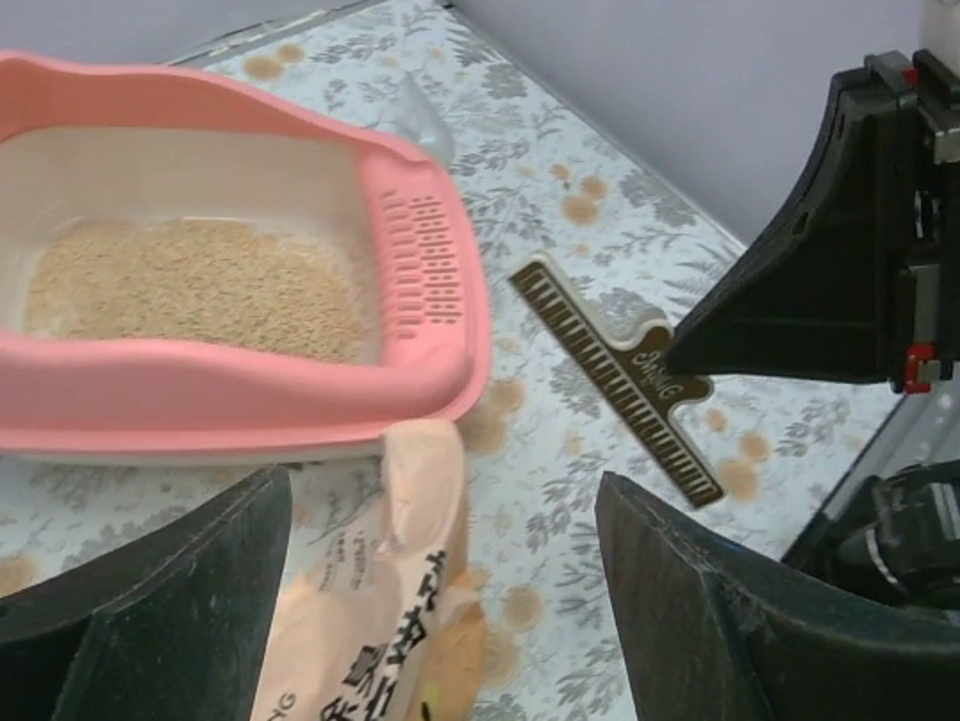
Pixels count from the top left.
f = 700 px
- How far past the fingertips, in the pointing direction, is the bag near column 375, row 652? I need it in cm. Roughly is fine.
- 3 cm
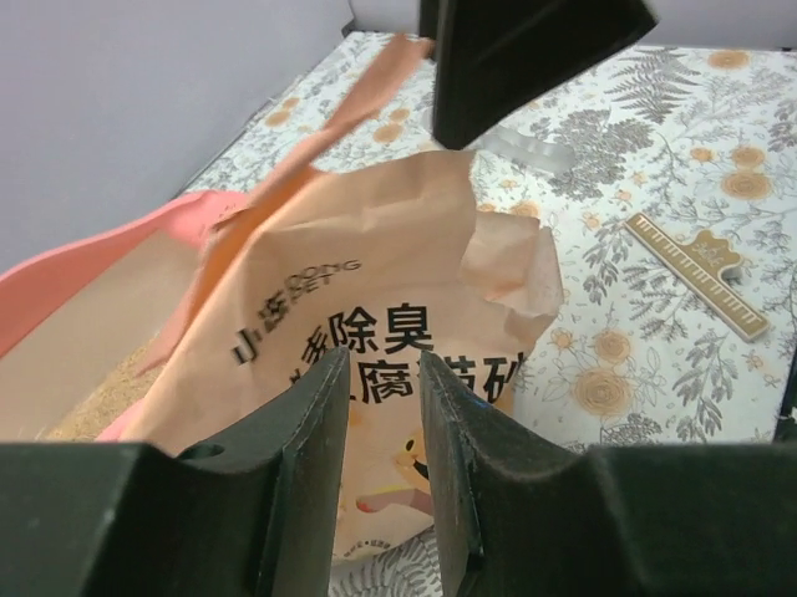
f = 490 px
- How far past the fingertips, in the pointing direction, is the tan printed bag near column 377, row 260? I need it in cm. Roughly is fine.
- 6 cm
